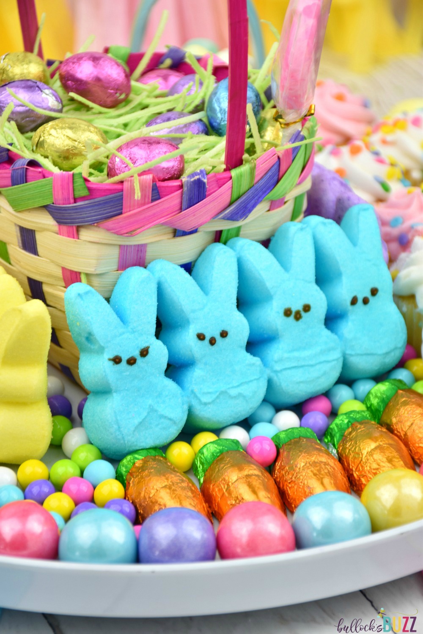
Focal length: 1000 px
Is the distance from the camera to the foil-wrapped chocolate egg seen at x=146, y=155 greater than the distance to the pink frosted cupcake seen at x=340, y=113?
no
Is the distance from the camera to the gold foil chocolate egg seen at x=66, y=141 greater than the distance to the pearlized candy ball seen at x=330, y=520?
yes
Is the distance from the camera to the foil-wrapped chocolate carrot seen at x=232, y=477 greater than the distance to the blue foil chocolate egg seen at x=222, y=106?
no
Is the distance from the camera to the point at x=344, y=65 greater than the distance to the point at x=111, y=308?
yes
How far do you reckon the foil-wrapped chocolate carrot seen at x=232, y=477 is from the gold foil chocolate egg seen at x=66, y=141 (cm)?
about 14.7cm
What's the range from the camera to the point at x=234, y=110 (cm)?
about 37.9cm
